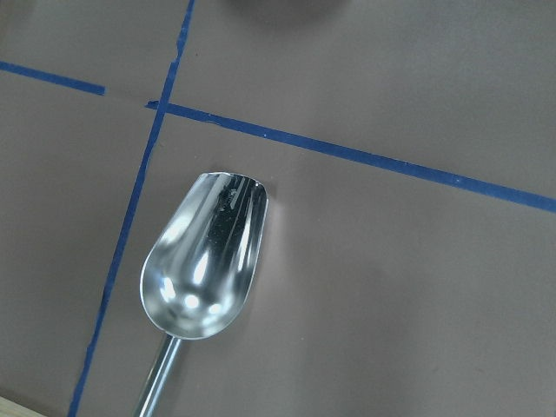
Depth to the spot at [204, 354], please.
Looks like 37.6 centimeters.
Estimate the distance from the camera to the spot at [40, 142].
About 44.0 centimeters.
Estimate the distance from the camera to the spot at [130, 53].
It's about 41.5 centimeters away.
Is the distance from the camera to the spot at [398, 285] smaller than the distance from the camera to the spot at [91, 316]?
yes
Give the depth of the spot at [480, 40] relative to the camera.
Around 32.5 centimeters.
